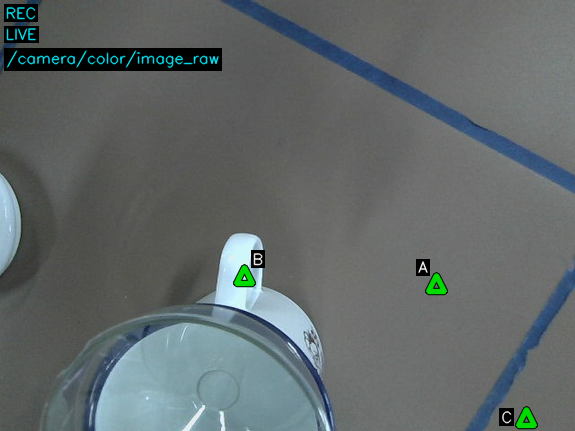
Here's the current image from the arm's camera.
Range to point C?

approx. 25.7 centimeters

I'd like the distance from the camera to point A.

approx. 26.1 centimeters

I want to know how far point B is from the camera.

approx. 20.2 centimeters

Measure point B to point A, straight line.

approx. 12.8 centimeters

